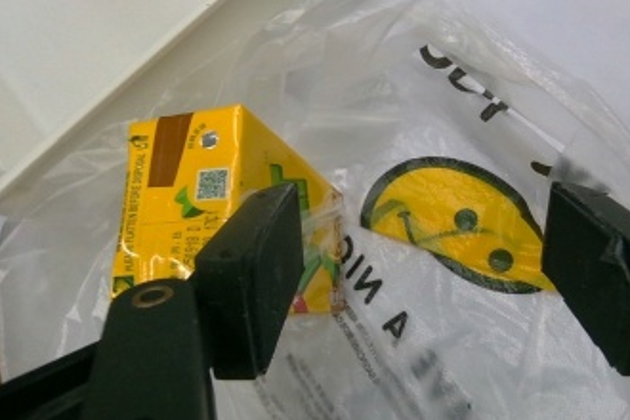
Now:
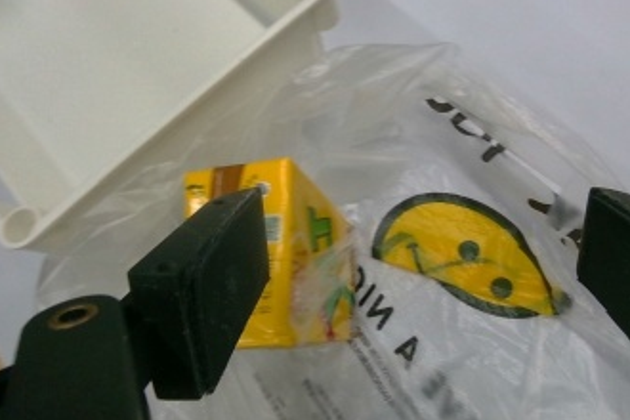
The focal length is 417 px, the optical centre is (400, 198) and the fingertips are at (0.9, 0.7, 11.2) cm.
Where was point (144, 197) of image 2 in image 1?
[107, 157]
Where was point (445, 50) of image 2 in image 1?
out of view
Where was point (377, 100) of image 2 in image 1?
[357, 48]
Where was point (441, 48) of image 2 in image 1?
out of view
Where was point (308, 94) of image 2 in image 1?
[278, 41]
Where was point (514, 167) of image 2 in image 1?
[517, 126]
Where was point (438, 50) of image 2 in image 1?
out of view
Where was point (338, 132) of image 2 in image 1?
[322, 89]
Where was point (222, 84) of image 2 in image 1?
[189, 33]
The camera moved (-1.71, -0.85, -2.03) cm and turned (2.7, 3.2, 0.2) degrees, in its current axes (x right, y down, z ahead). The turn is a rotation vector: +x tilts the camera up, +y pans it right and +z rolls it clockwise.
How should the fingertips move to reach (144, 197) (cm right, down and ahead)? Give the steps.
Same point in image 1: (107, 157)
Lens distortion: small
With the camera's turn undone = (107, 157) rotated by (-2.7, -3.2, -0.2) degrees = (72, 177)
Shift in x = 72 - 144 = -72 px
Pixels from centre = 72 - 400 = -328 px
Depth = (focal length * move right - pixels from centre * move ahead) / shift = (417 * (-1.71) - (-328) * (-2.03)) / (-72) = (-713.07 - 665.84) / (-72) = -1378.91 / (-72) = 19.2 cm
Right of the camera = (x - centre x) * depth / focal length = (144 - 400) * 19.2 / 417 = -11.8 cm
Down from the camera = (y - centre y) * depth / focal length = (197 - 198) * 19.2 / 417 = 0.0 cm
Offset = (right, down, depth) - fingertips = (-11.8, 0.0, 19.2) - (0.9, 0.7, 11.2) = (-12.7, -0.7, 8.0) cm
Between the fingers? no
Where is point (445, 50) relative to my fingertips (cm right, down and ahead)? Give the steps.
Same point in image 1: out of view, so can't triangulate
Depth by eye ≈ 18.8 cm
Right of the camera = (x - centre x) * depth / focal length = (445 - 400) * 18.8 / 417 = 2.0 cm
Down from the camera = (y - centre y) * depth / focal length = (50 - 198) * 18.8 / 417 = -6.7 cm
Offset = (right, down, depth) - fingertips = (2.0, -6.7, 18.8) - (0.9, 0.7, 11.2) = (1.1, -7.4, 7.6) cm
Between the fingers? no
